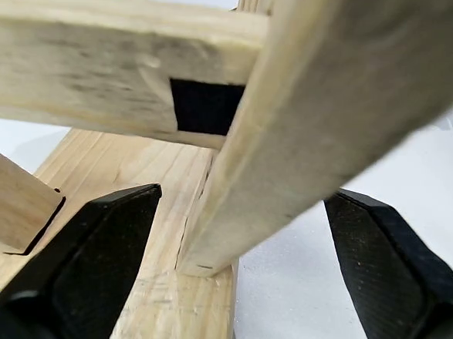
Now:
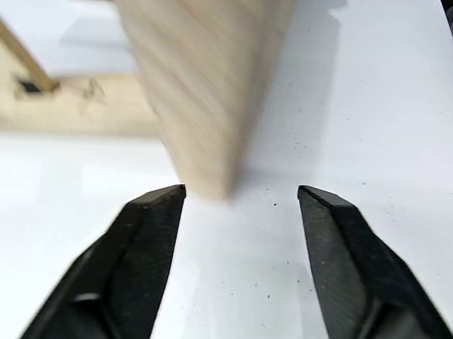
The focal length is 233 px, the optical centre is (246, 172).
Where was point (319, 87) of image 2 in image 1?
hidden
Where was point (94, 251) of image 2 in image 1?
on the gripper
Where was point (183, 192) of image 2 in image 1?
on the gripper
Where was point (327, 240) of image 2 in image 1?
on the gripper
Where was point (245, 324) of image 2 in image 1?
out of view
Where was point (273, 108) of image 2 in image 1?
hidden
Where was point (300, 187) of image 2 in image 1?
on the gripper
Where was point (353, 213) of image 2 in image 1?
on the gripper
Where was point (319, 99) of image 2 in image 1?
hidden
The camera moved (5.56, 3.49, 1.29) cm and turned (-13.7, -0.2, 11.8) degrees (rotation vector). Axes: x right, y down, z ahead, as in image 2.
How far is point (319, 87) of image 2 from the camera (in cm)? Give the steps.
Same point in image 1: hidden, so can't triangulate
Depth by eye ~ 17.8 cm
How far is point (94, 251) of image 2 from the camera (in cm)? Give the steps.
Same point in image 1: it moves with the camera, so can't triangulate
Depth by eye ~ 5.8 cm
